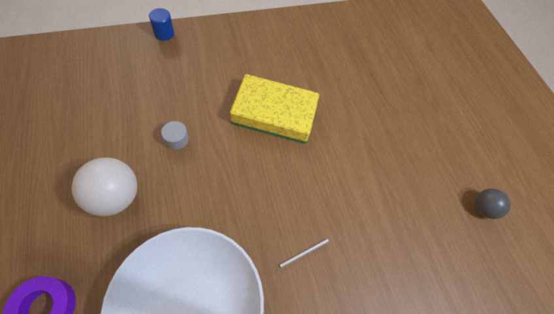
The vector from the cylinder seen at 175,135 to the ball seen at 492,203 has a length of forty-one centimetres.
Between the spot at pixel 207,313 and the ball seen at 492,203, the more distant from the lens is the ball seen at 492,203.
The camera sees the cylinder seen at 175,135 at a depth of forty-three centimetres.
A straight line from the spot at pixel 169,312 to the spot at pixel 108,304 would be six centimetres long.
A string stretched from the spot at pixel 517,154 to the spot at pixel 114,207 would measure fifty-six centimetres.
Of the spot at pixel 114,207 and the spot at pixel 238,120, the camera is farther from the spot at pixel 238,120.
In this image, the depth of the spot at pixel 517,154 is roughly fifty centimetres.
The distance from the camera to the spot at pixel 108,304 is thirty-three centimetres.
